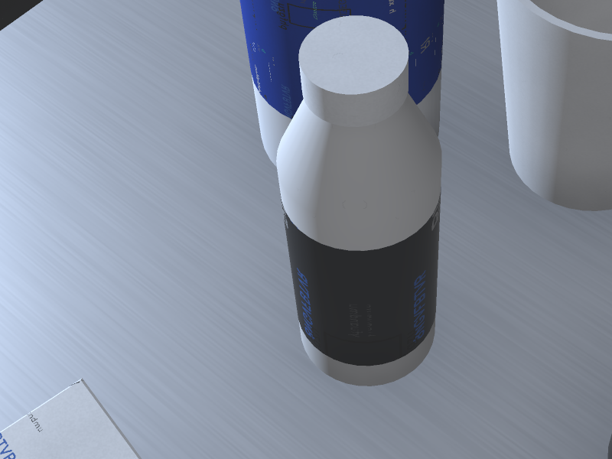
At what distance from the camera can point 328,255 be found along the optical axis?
34.8 centimetres

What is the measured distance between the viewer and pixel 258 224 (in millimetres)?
456

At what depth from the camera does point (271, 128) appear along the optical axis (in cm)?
45.2

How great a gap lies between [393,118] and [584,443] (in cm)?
14.6

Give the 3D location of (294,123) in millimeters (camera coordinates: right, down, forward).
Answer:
(-3, -31, 333)

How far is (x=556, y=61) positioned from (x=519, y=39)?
0.053ft

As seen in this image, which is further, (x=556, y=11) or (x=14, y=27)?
(x=14, y=27)

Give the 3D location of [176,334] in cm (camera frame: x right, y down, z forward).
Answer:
(-4.9, 4.0, 42.8)

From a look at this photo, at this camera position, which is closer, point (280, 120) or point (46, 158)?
point (280, 120)

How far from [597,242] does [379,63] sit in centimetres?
16.9

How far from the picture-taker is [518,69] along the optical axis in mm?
402

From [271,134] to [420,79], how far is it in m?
0.067

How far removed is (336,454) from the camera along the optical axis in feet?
1.297

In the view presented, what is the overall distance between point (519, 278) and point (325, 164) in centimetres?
13.8

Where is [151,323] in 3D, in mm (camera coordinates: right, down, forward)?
(-59, 36, 432)

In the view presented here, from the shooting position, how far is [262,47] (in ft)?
1.359

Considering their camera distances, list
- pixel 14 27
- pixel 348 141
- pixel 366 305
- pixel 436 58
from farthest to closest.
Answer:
1. pixel 14 27
2. pixel 436 58
3. pixel 366 305
4. pixel 348 141

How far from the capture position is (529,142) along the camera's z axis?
0.431 metres

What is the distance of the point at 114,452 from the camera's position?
32.7 cm

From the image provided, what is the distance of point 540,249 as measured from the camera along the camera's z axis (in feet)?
1.443

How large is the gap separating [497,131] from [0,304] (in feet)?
0.700

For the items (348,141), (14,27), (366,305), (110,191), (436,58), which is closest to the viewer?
(348,141)

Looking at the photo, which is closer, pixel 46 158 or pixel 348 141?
pixel 348 141
